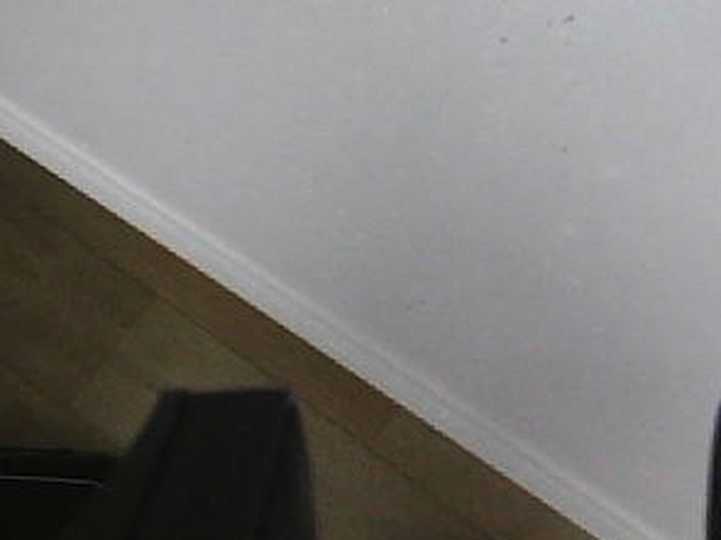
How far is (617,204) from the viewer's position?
1.124ft

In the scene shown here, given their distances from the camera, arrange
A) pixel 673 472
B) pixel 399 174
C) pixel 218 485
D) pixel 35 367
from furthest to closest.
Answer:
pixel 35 367 > pixel 399 174 > pixel 673 472 > pixel 218 485

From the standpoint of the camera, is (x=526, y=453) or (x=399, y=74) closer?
(x=526, y=453)

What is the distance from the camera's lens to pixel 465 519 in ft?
3.551

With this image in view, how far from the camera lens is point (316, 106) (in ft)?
1.179

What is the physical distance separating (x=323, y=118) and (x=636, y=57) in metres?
0.096

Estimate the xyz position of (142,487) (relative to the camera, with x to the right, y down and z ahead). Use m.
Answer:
(-0.017, 0.017, 0.100)

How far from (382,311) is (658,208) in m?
0.085

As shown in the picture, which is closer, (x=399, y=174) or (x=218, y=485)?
(x=218, y=485)

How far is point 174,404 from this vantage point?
4.34 inches

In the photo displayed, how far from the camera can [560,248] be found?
1.119 feet

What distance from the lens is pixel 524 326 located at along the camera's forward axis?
0.337 metres

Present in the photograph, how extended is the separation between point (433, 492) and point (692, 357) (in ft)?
2.560

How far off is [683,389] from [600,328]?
0.091ft

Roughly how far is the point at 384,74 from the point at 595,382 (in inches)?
4.34

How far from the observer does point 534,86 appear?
1.161 ft

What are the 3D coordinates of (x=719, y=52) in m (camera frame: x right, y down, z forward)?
(0.108, -0.065, 0.350)

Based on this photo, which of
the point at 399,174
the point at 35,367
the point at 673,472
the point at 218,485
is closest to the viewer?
the point at 218,485

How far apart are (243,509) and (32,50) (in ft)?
0.995

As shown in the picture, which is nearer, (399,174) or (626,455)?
(626,455)

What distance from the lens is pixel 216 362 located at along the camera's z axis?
117.7 cm

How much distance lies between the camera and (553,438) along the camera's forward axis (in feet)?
1.080

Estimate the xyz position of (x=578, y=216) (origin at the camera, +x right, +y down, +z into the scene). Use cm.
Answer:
(6.3, -1.5, 34.3)
